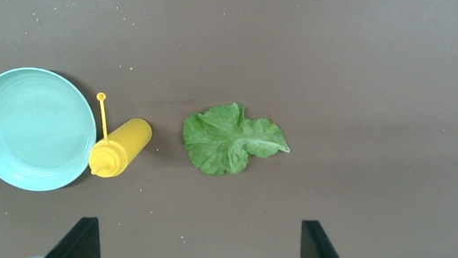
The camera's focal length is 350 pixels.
1. Looking through the camera, which side of the green lettuce leaf at (x=228, y=138) does the yellow squeeze bottle at (x=121, y=146) sit on, left or right?
left
2. Does the yellow squeeze bottle at (x=121, y=146) sit sideways between the green lettuce leaf at (x=228, y=138) and the image's right edge?
no
